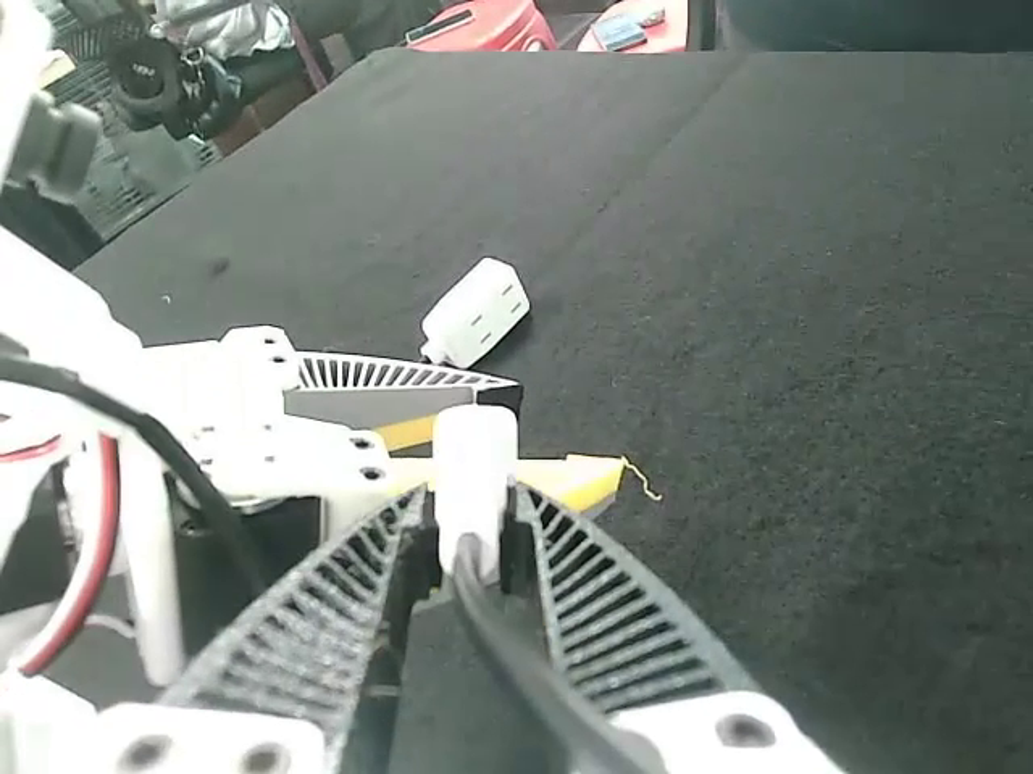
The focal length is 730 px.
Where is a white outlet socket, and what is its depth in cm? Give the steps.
Position in the image: (480, 312)
Edge pixels: (447, 291), (498, 343)
Size in the image = √((498 − 447)² + (343 − 291)²) = 73 px
Real size ≈ 3.3 cm
Distance = focal length × real size ÷ size in the image = 730 × 3.3 ÷ 73 = 33.0 cm
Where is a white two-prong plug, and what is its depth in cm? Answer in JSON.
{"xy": [476, 447], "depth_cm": 12.3}
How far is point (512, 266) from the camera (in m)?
0.372
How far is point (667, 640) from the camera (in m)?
0.088
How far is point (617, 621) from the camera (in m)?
0.092
